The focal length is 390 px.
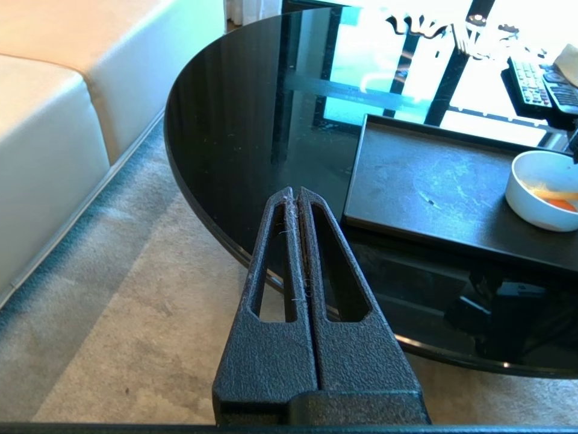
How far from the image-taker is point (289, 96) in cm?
71.2

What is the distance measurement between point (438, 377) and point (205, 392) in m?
0.485

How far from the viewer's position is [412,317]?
16.81 inches

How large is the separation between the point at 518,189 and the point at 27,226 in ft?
2.725

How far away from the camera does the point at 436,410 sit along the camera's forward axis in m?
0.795

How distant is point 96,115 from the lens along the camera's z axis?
873 mm

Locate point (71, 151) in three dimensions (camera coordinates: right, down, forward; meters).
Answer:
(-0.466, -0.139, 0.810)

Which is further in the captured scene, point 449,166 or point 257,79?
point 257,79

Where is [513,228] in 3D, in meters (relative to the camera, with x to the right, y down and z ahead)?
(0.288, 0.016, 0.526)

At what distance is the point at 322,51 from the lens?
847 mm

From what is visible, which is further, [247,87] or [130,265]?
[130,265]

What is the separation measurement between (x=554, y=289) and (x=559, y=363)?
3.73 inches

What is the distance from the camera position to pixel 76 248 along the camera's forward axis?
983 millimetres

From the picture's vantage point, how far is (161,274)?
949 mm

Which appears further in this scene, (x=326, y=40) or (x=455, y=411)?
(x=326, y=40)

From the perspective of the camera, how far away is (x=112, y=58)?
87.3 centimetres

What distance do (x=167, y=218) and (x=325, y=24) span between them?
63.9cm

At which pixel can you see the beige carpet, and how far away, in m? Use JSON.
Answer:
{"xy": [117, 338], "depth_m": 0.829}
